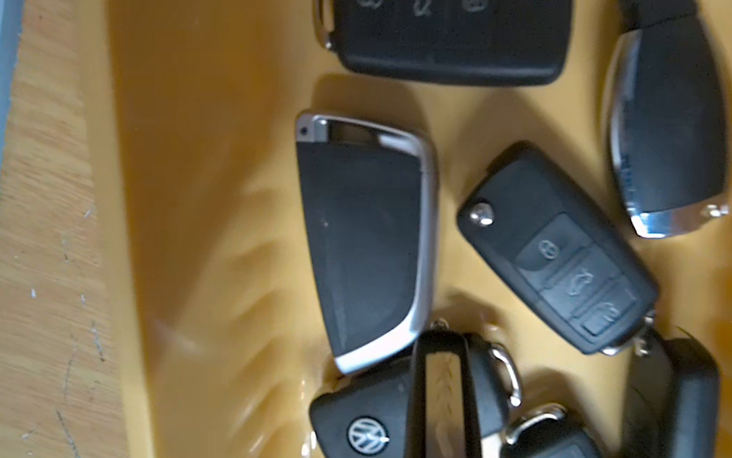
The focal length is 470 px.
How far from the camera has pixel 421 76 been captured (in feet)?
0.429

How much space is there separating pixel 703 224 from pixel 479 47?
8.3 cm

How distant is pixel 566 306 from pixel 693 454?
54 mm

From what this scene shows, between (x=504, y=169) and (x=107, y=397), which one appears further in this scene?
(x=107, y=397)

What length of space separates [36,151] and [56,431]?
9.7cm

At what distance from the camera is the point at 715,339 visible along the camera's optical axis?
13.7 cm

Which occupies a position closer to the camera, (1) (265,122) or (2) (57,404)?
(1) (265,122)

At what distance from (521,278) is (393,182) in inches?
1.83

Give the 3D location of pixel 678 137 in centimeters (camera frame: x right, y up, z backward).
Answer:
(8.8, 2.4, -12.1)

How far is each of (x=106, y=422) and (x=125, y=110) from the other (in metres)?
0.139

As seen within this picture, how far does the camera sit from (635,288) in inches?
5.10

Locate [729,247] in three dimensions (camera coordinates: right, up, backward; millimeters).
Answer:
(116, -5, -133)

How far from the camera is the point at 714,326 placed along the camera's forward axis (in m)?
0.138

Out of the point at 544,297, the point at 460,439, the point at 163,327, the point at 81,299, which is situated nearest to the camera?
the point at 460,439

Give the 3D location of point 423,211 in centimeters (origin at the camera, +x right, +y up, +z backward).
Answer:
(1.8, 0.4, -13.6)

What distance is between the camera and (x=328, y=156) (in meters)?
0.134

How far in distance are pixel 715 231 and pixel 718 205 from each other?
18mm

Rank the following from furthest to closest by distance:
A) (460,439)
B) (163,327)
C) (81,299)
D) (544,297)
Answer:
(81,299)
(544,297)
(163,327)
(460,439)

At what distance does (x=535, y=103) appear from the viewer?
137 mm

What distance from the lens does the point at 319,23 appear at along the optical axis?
137 millimetres

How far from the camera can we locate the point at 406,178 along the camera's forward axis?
0.438 ft

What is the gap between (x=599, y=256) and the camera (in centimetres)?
12.9

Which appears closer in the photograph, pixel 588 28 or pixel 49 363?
pixel 588 28
